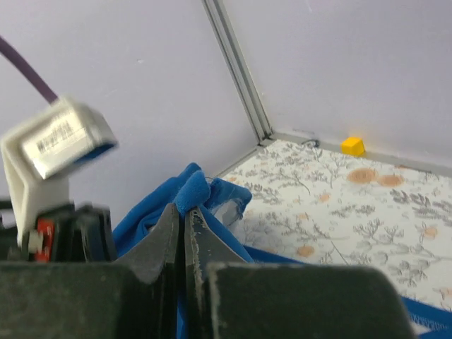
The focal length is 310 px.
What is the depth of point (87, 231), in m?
0.16
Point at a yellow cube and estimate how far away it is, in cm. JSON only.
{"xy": [352, 146], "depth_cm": 51.8}
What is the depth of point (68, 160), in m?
0.15
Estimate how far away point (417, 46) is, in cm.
36.2
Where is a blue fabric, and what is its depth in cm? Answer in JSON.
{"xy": [188, 191], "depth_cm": 13.3}
